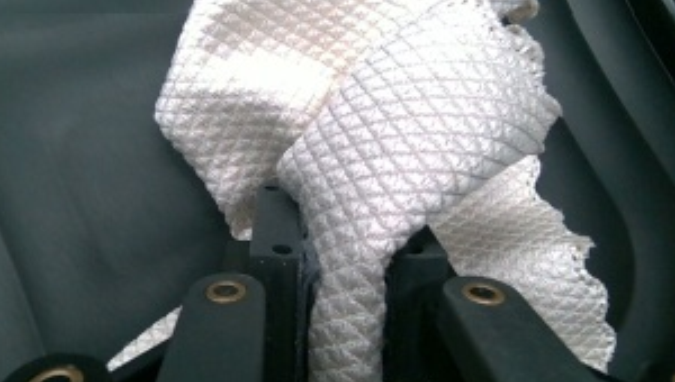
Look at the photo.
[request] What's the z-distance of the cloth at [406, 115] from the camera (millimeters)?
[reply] 86 mm.
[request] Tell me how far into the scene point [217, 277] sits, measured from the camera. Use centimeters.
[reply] 7.5 cm.
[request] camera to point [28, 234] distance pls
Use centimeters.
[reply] 16.7 cm.
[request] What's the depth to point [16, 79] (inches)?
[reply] 7.0 in.
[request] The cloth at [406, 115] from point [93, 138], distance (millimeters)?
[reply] 143 mm.
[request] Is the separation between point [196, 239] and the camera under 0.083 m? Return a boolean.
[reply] False
